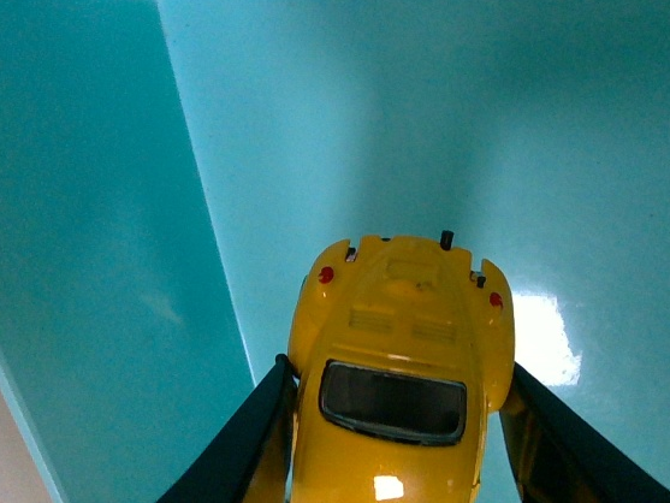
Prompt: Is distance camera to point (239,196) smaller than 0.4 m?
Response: Yes

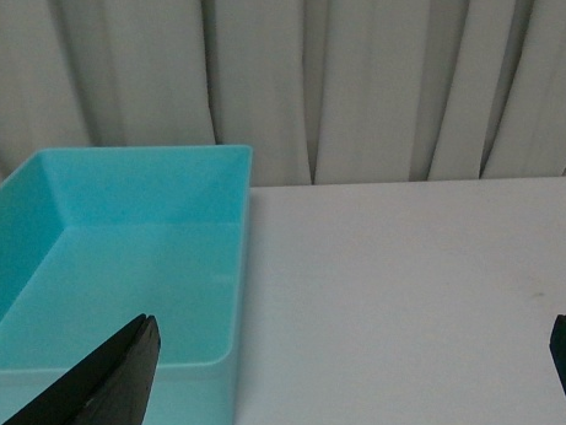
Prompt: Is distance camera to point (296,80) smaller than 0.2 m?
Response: No

